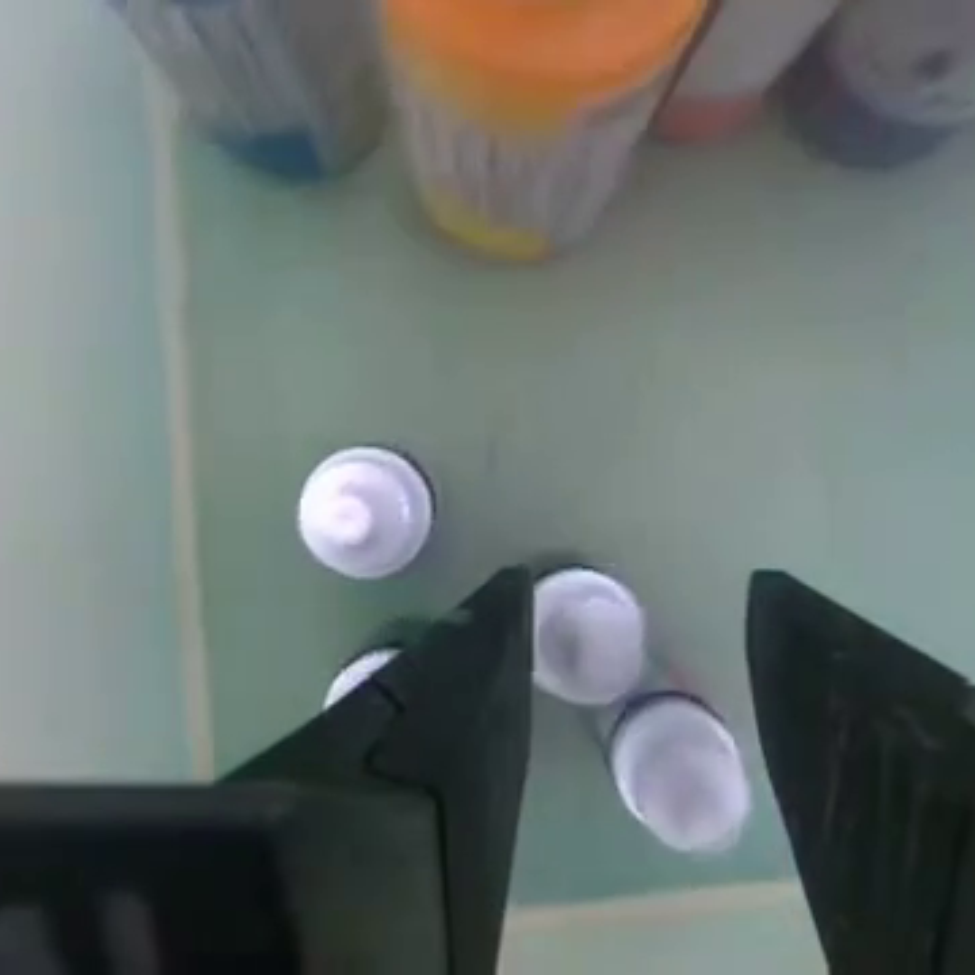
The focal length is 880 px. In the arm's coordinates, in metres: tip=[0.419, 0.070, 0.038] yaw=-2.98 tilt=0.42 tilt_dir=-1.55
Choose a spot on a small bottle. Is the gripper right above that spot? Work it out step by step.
Small bottle: at (364, 510)
Where the gripper would land: (633, 632)
Error right in the picture: about -0.034 m
Error up in the picture: about 0.016 m
Picture right, in the arm's axes = (cos(yaw), sin(yaw)) = (cos(-2.98), sin(-2.98)) = (-0.987, -0.161)
Picture up, in the arm's axes = (-sin(yaw), cos(yaw)) = (0.161, -0.987)
Move = error right * picture right + error up * picture up = -0.034 * (-0.987, -0.161) + 0.016 * (0.161, -0.987) = (0.036, -0.010) m
New position = tip + move = (0.419, 0.070) + (0.036, -0.010) = (0.455, 0.060) m
Distance to move = sqrt(0.036^2 + (-0.010)^2) = 0.037 m
Lined up (within 0.02 m)? 0.037 >= 0.02, so no
